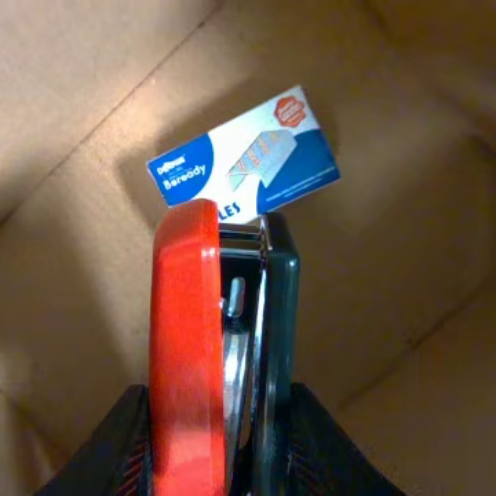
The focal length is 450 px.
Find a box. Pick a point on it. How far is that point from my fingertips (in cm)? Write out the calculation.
Where the fingertips would meet: at (219, 407), depth ≈ 9.5 cm
Box: at (258, 163), depth ≈ 13.6 cm
Forward = object depth - fingertip depth = 13.6 - 9.5 = 4.1 cm
Right of the fingertips ≈ 1.1 cm
Down from the fingertips ≈ -6.0 cm
Total distance = sqrt(forward^2 + right^2 + down^2) = sqrt(4.1^2 + 1.1^2 + (-6.0)^2) = 7.3 cm
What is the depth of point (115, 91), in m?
0.138
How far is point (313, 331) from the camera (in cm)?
15.8
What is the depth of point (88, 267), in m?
0.158
